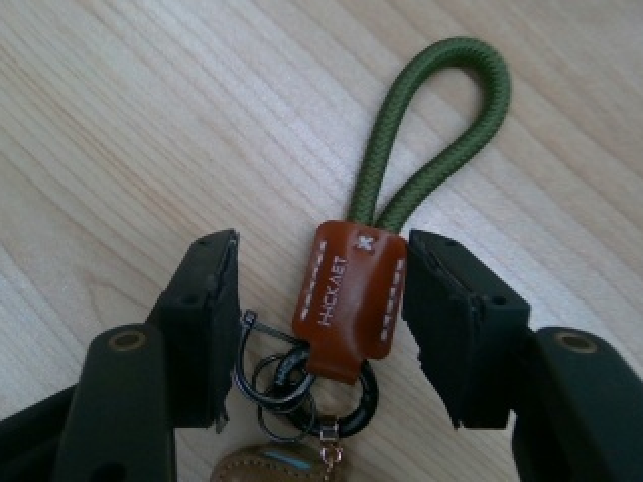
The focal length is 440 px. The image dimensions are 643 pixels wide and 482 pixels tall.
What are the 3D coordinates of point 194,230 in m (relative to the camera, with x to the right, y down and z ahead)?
(-0.037, -0.003, 0.124)

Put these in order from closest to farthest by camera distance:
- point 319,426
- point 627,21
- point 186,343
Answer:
point 186,343 → point 319,426 → point 627,21

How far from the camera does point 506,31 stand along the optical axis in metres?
0.136

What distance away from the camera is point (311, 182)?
5.03 inches

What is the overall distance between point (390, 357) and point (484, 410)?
0.051m

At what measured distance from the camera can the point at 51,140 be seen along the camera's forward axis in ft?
0.403

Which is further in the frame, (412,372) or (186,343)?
(412,372)

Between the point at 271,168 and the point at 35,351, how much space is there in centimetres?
8.6

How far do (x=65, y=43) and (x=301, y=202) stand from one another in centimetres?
8.6

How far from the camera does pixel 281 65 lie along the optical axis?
0.130 metres

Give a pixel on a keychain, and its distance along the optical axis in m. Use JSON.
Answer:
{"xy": [353, 291], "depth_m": 0.112}

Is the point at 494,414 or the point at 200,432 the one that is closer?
the point at 494,414

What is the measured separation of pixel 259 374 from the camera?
0.122 metres

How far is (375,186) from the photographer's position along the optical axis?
0.122 m

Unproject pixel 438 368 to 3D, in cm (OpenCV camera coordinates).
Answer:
(2.2, 2.4, 8.4)

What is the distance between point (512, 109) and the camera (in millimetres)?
134

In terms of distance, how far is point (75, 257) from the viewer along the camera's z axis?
12.1cm

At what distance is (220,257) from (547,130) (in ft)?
0.347
